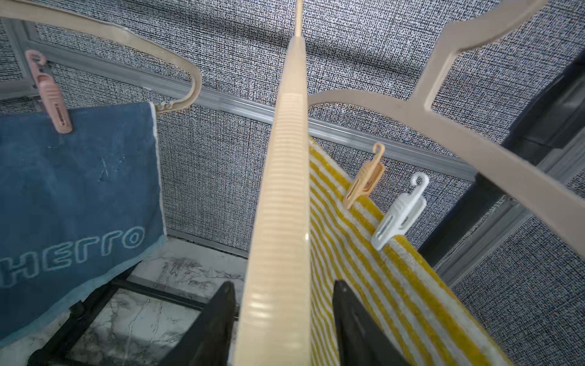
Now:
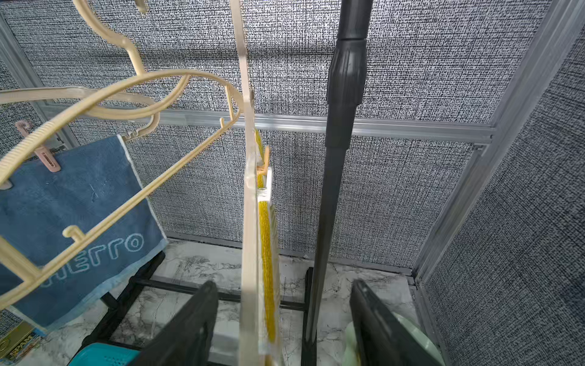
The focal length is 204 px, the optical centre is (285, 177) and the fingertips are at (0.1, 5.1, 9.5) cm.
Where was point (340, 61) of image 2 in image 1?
[565, 91]
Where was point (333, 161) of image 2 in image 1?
[477, 199]
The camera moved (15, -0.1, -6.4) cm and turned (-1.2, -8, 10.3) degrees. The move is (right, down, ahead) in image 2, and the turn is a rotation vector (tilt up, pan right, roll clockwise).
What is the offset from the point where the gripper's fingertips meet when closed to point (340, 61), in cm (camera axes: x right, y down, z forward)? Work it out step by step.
Match in image 1: (565, 91)
Lens distortion: small
Without the rotation = (565, 91) rotated by (1.2, 8, -10.3) degrees = (644, 0)
Disparity in x = 644 - 340 = 304 px
Pixels from centre = 644 - 285 = 359 px
Depth = (focal length * move right - pixels from centre * move ahead) / disparity = (204 * 15 - 359 * (-6.4)) / 304 = (3060 - (-2297.6)) / 304 = 5357.6 / 304 = 17.6 cm
Right of the camera ≈ 4.8 cm
Down from the camera ≈ -9.3 cm
From the fingertips = (right, down, depth) - fingertips = (4.8, -9.3, 17.6) - (0.1, 5.1, 9.5) = (4.7, -14.4, 8.1) cm
If I closed now, would that point be between the fingertips? no
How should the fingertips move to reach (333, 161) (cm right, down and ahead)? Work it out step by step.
Match in image 1: (477, 199)
Lens distortion: small
Without the rotation = (477, 199) rotated by (1.2, 8, -10.3) degrees = (540, 155)
Disparity in x = 540 - 333 = 207 px
Pixels from centre = 540 - 285 = 255 px
Depth = (focal length * move right - pixels from centre * move ahead) / disparity = (204 * 15 - 255 * (-6.4)) / 207 = (3060 - (-1632)) / 207 = 4692 / 207 = 22.7 cm
Right of the camera = (x - centre x) * depth / focal length = (333 - 285) * 22.7 / 204 = 5.3 cm
Down from the camera = (y - centre y) * depth / focal length = (161 - 177) * 22.7 / 204 = -1.8 cm
From the fingertips = (right, down, depth) - fingertips = (5.3, -1.8, 22.7) - (0.1, 5.1, 9.5) = (5.2, -6.9, 13.2) cm
If I closed now, would that point be between the fingertips? no
